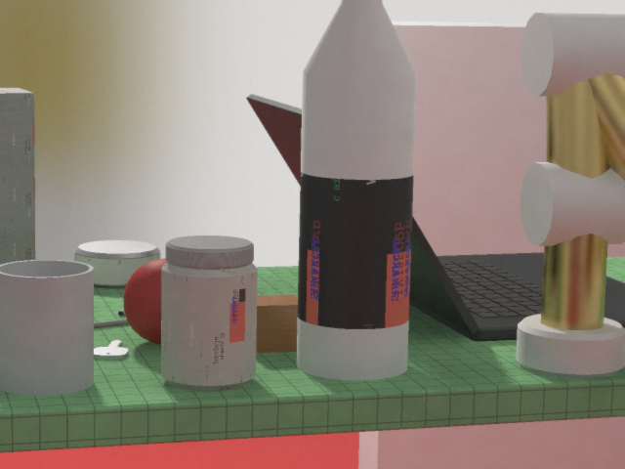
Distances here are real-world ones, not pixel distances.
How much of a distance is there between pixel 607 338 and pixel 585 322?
22mm

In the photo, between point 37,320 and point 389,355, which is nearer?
point 37,320

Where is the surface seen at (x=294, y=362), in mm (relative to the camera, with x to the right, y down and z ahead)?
(-14, 102, 1250)

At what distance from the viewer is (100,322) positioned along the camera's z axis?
135.3 centimetres

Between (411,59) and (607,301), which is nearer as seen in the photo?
(607,301)

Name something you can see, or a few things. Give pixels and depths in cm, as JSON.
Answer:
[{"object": "can", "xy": [115, 260], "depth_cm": 151.4}, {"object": "key", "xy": [111, 352], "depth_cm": 125.3}]

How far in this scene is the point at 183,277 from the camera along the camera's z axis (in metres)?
1.140

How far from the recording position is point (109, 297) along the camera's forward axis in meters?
1.482

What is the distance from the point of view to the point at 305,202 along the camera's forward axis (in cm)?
120.1

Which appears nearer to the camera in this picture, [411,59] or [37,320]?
[37,320]

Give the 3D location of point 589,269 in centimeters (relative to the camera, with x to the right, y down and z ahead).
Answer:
(21.6, 2.7, 122.0)

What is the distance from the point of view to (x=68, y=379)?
1.140m

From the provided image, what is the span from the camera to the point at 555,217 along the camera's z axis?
1.199m

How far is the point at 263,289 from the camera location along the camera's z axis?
153.5 centimetres

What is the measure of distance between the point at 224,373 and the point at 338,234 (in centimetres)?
13.6

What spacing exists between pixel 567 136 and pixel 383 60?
161 millimetres

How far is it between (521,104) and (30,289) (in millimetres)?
2339

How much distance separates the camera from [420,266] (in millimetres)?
1348
